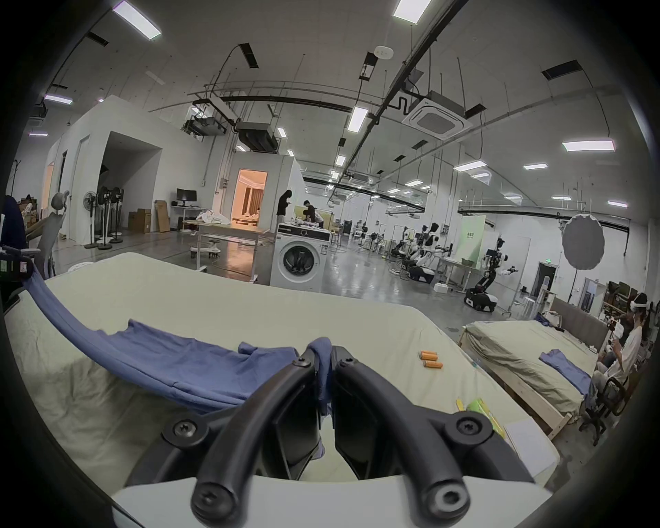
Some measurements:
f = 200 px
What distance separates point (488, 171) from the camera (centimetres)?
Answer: About 621.6 centimetres
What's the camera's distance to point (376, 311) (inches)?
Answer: About 38.3 inches
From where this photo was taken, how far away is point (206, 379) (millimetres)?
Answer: About 336 millimetres
